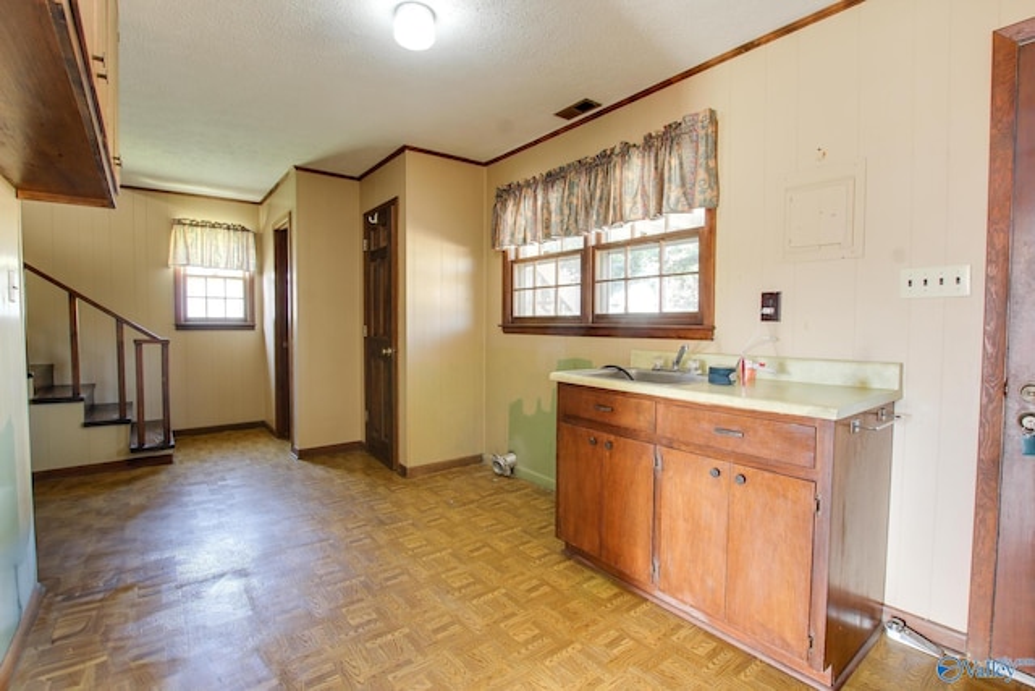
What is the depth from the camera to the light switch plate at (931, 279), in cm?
180.3
